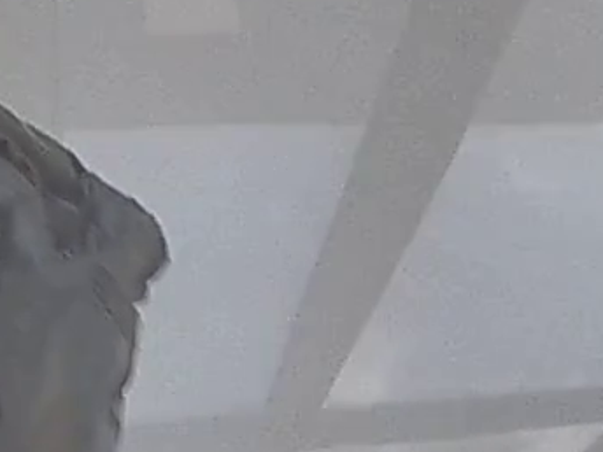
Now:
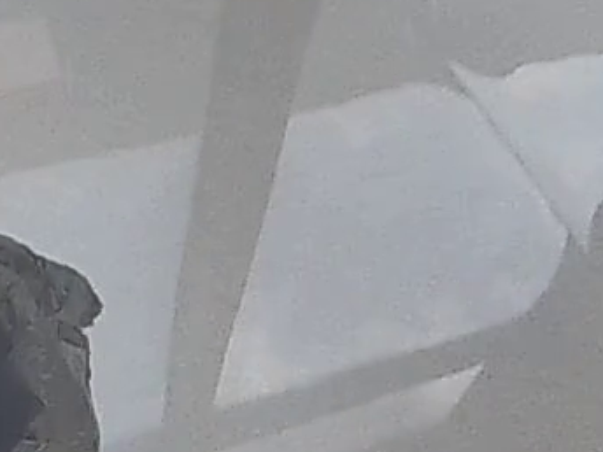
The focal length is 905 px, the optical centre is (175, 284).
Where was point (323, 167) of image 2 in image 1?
[522, 153]
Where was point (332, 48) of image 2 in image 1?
[555, 12]
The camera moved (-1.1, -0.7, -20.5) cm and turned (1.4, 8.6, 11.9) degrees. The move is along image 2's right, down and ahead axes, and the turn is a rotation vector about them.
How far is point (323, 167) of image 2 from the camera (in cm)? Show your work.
In image 1: (522, 153)
Lens distortion: too large to triangulate
Depth by eye ≈ 88.8 cm
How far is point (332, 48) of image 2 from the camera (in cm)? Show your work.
In image 1: (555, 12)
Lens distortion: too large to triangulate
Depth by eye ≈ 99.0 cm
